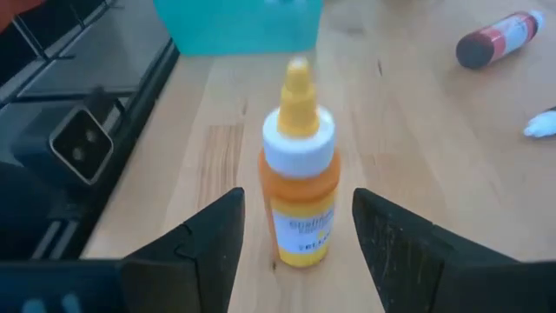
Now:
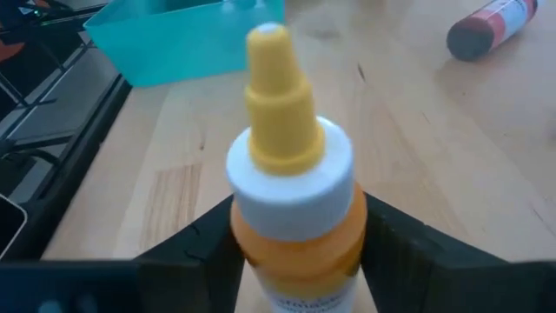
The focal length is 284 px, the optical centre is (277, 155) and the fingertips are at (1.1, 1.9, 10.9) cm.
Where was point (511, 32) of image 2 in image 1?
[510, 49]
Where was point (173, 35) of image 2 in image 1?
[225, 15]
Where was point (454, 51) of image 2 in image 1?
[460, 60]
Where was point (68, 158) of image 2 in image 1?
[131, 110]
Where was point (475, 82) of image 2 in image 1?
[474, 88]
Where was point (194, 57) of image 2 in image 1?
[239, 37]
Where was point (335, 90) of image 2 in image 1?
[356, 79]
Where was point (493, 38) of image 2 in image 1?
[493, 53]
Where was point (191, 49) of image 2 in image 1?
[238, 29]
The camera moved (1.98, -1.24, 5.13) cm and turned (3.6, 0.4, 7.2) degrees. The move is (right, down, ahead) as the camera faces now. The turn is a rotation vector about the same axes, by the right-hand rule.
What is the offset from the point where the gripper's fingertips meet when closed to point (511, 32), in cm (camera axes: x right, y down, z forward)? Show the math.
Same point in image 1: (510, 49)
Lens distortion: small
With the camera's turn undone = (510, 49) rotated by (-3.6, -0.4, -7.2) degrees = (488, 42)
Shift in x = 488 - 511 = -23 px
Pixels from centre = 488 - 277 = 211 px
Depth = (focal length × move right - pixels from centre × move ahead) / shift = (284 × 1.98 - 211 × 5.13) / (-23) = (562.32 - 1082.43) / (-23) = -520.11 / (-23) = 22.6 cm
Right of the camera ≈ 18.9 cm
Down from the camera ≈ -9.9 cm
Offset = (right, down, depth) - fingertips = (18.9, -9.9, 22.6) - (1.1, 1.9, 10.9) = (17.8, -11.8, 11.7) cm
Between the fingers? no
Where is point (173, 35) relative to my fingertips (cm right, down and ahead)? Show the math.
Same point in image 1: (225, 15)
Lens distortion: small
With the camera's turn undone = (225, 15) rotated by (-3.6, -0.4, -7.2) degrees = (209, 44)
Shift in x = 209 - 173 = 36 px
Pixels from centre = 209 - 277 = -68 px
Depth = (focal length × move right - pixels from centre × move ahead) / shift = (284 × 1.98 - (-68) × 5.13) / 36 = (562.32 - (-348.84)) / 36 = 911.16 / 36 = 25.3 cm
Right of the camera ≈ -9.4 cm
Down from the camera ≈ -10.8 cm
Offset = (right, down, depth) - fingertips = (-9.4, -10.8, 25.3) - (1.1, 1.9, 10.9) = (-10.5, -12.7, 14.4) cm
Between the fingers? no
